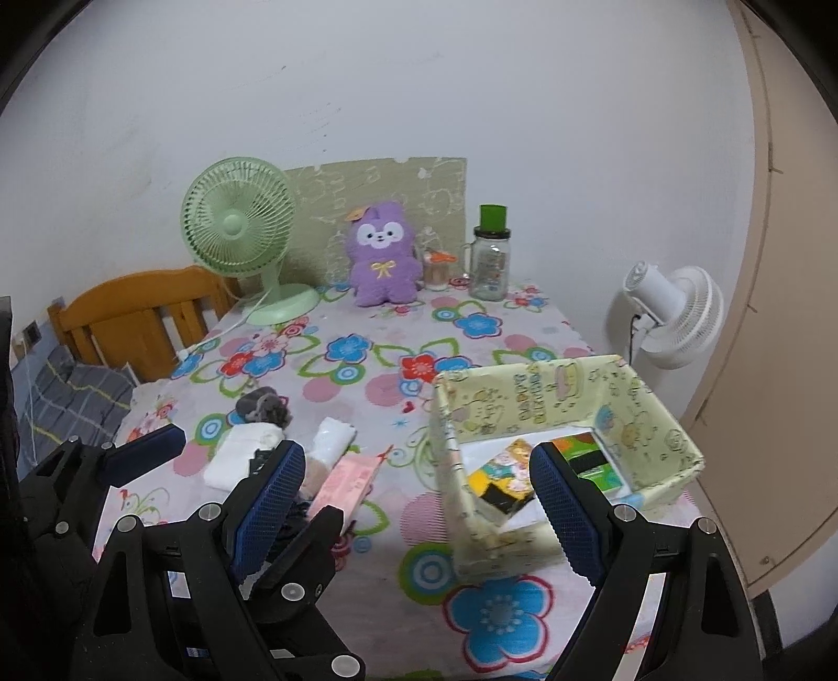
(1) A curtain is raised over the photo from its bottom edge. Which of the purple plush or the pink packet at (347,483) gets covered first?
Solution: the pink packet
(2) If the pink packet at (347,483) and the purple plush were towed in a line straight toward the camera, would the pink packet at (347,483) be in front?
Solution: yes
